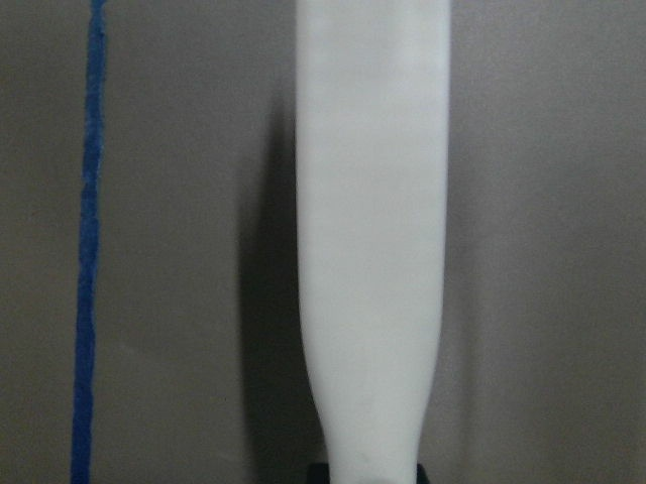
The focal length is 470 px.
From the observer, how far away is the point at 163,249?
0.226 meters

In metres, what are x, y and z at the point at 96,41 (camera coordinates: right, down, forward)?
(-0.110, -0.096, 0.224)

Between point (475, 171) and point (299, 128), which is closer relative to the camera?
point (299, 128)

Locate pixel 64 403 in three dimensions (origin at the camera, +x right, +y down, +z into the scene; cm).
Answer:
(-12.7, 8.0, 22.8)

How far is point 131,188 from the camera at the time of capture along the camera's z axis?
0.226 m

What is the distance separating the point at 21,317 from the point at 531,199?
0.253 meters

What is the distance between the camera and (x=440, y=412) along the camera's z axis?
225mm

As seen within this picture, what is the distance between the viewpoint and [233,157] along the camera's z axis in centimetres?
22.5

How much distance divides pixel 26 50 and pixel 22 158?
5.2cm

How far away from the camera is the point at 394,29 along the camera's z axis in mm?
118

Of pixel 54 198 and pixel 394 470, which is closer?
pixel 394 470

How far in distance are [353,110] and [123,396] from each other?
7.39 inches

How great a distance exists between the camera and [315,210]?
0.398 feet

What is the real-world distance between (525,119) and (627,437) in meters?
0.161

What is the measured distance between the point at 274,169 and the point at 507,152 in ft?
0.366

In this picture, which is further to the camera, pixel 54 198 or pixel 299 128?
pixel 54 198

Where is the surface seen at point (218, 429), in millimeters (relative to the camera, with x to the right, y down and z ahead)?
(-52, 92, 227)

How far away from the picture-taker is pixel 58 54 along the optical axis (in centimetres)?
22.4

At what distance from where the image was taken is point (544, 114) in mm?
221

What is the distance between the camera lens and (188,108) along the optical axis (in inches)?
8.83
